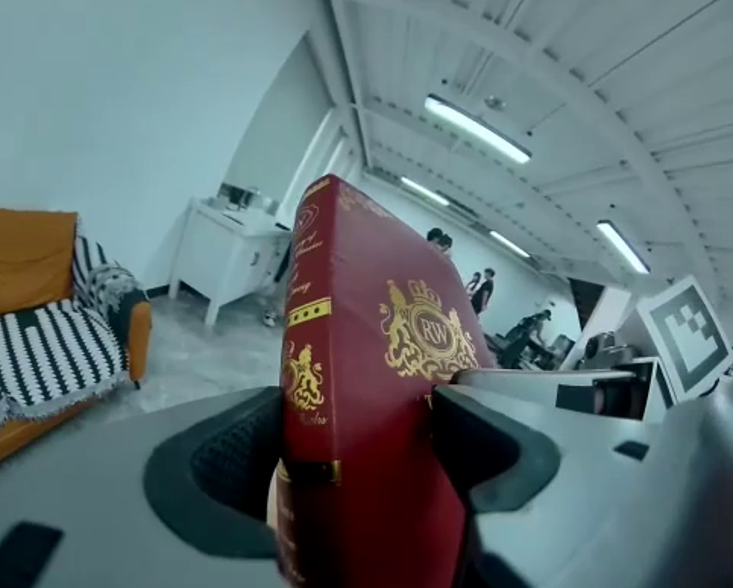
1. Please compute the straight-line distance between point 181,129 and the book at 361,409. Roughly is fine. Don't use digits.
sixty-five inches
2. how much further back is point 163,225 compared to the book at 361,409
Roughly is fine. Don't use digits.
forty-two inches
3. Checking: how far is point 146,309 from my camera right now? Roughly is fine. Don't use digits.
twenty-five inches
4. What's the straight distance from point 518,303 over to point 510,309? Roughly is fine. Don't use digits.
nine inches
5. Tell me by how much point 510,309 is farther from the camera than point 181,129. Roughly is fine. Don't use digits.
one hundred sixty-five inches
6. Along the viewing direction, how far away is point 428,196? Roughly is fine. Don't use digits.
one hundred eighty-three inches
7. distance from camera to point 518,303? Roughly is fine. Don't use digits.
one hundred ninety-eight inches
